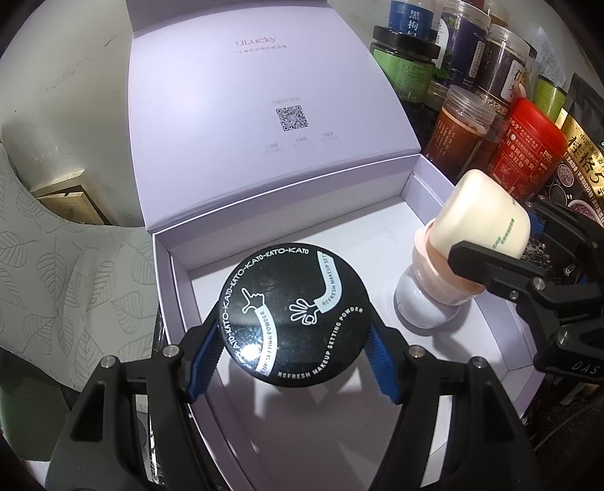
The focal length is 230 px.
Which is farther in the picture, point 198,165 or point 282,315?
point 198,165

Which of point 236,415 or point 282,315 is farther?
point 236,415

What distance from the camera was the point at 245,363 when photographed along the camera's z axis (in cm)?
8.2

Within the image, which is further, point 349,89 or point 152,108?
point 349,89

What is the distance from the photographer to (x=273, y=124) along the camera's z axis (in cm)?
14.3

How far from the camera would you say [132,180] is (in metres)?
0.454

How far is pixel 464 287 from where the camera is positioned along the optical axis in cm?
10.5

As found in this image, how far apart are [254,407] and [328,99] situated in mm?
227

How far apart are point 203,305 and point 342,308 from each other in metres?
0.110

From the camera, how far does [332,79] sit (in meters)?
0.155

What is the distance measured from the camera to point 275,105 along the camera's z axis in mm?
143

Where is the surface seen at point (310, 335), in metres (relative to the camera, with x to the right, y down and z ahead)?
(0.006, 0.038, 0.090)

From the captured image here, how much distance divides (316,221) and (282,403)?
0.143m

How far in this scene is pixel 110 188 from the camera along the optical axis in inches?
18.40

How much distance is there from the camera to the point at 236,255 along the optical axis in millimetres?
180

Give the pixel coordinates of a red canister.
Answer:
[529,147]

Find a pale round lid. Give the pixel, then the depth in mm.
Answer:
(423,310), 129 mm

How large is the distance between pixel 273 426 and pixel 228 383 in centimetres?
4.2

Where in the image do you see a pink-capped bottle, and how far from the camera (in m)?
[438,272], 0.113 m

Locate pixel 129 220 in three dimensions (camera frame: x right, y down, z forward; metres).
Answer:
(-0.507, -0.068, 0.579)
